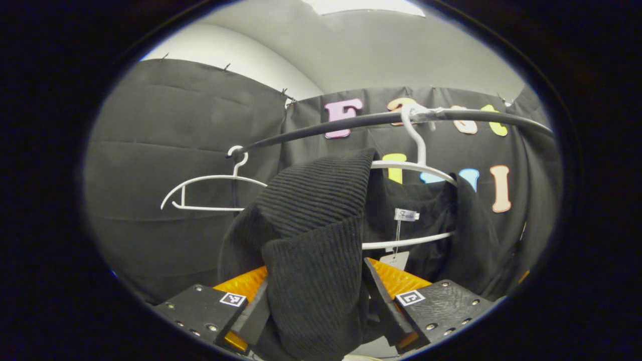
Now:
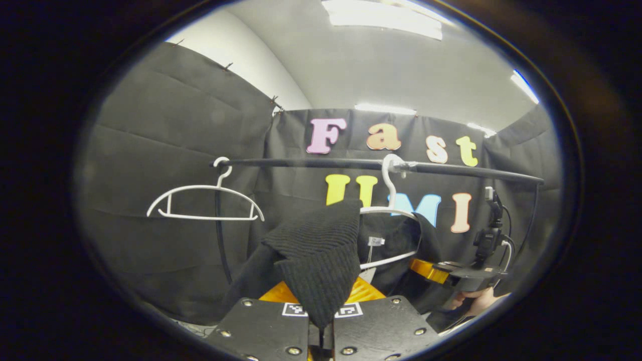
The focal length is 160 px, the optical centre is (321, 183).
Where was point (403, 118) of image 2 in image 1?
[420, 90]
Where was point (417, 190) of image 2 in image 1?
[452, 163]
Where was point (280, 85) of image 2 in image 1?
[290, 81]
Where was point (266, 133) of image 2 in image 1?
[281, 125]
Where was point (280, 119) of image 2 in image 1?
[293, 109]
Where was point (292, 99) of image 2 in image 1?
[305, 91]
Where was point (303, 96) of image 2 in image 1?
[317, 88]
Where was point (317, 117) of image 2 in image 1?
[330, 101]
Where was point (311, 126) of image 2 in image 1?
[326, 111]
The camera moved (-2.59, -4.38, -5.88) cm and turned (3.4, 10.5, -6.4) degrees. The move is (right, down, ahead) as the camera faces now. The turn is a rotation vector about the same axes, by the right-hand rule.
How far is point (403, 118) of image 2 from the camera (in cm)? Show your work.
Same point in image 1: (420, 90)
Lens distortion: too large to triangulate
Depth ≈ 93.4 cm
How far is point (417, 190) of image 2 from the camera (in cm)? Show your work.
Same point in image 1: (452, 163)
Lens distortion: too large to triangulate
Depth ≈ 77.4 cm
